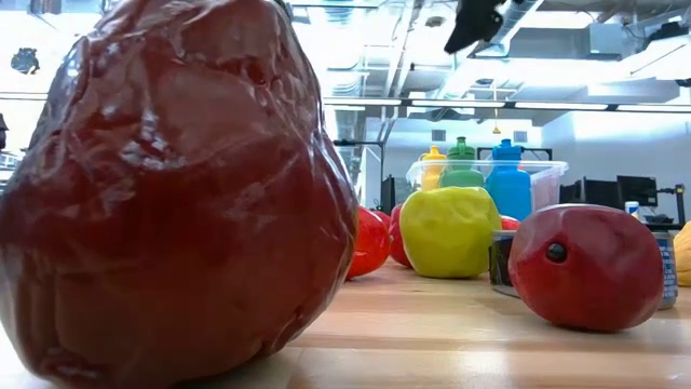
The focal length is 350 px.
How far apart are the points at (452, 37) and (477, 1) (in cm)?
6.1
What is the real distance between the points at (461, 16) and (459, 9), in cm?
9.6
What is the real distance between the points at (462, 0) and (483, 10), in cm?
8.4
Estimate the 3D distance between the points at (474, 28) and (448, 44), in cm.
3.7
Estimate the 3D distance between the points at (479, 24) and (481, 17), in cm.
0.9
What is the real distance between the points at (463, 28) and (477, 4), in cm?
6.3
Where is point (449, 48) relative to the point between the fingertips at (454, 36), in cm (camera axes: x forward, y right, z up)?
2.5, 0.3, -0.2
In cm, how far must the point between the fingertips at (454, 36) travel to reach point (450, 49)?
2.5
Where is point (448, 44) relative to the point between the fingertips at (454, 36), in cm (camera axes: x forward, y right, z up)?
2.5, 0.2, 0.1
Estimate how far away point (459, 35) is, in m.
0.401
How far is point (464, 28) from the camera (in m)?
0.403
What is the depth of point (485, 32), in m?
0.410
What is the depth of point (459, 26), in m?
0.404
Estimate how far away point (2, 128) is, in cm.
40.8
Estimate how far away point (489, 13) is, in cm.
40.8
